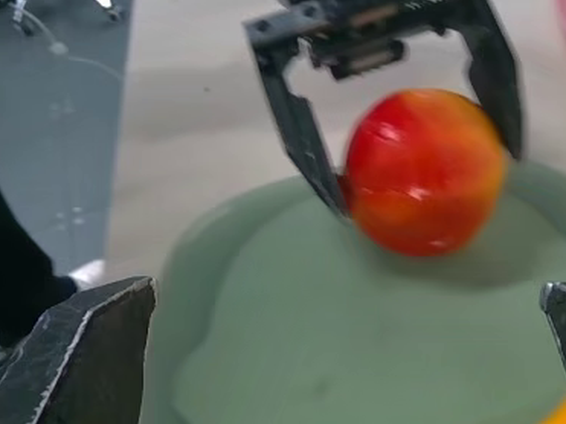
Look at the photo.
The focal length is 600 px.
Prompt: How far is the surface at (362, 163) to the surface at (559, 180)? (in cm) Answer in JSON.
Response: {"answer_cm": 10.9}

Prompt: Which is the far one, the surface at (362, 163) or the surface at (240, 252)? Answer in JSON.
Response: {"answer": "surface at (240, 252)"}

Prompt: How long would a straight line from the surface at (119, 212) to the surface at (493, 134) be? (in cm) Answer in JSON.
Response: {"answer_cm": 19.8}

Prompt: Which is closer to where the photo was taken from, the surface at (493, 134) or the surface at (119, 212)? Answer in JSON.
Response: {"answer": "surface at (493, 134)"}

